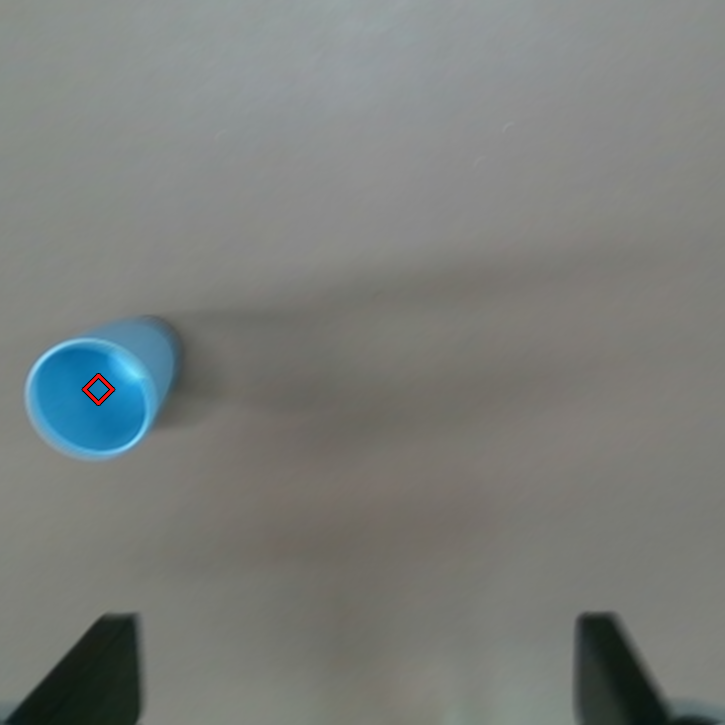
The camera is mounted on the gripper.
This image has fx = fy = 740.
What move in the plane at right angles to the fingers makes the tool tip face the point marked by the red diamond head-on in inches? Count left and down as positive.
+8.4, -0.1
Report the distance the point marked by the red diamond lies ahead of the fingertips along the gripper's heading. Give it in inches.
14.7
